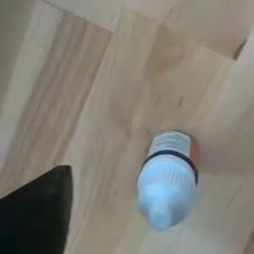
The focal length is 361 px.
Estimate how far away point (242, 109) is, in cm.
12.5
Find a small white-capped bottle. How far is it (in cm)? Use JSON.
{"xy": [167, 176], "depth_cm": 10.4}
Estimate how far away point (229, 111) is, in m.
0.126
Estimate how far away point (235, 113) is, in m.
0.125
